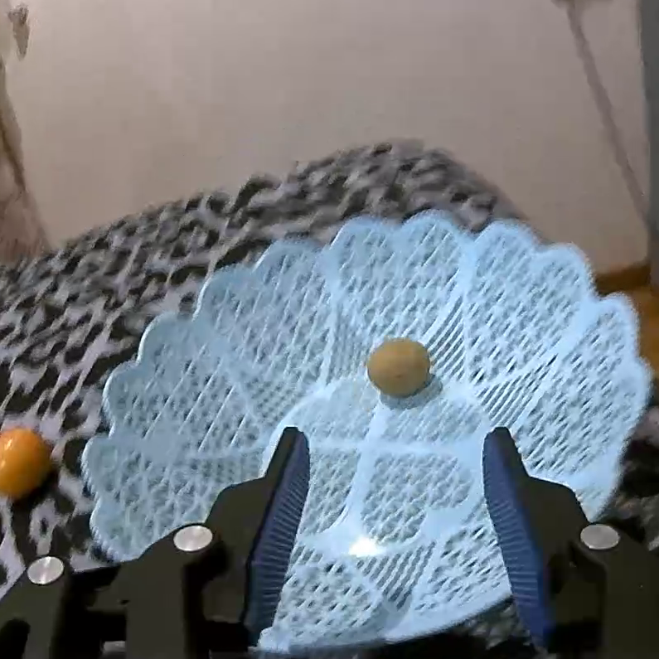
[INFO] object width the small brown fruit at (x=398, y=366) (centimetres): 2.9
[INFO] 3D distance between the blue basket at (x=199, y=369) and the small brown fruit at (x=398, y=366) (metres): 0.098
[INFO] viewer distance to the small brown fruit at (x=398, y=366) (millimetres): 227
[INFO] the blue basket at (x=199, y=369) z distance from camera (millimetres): 238
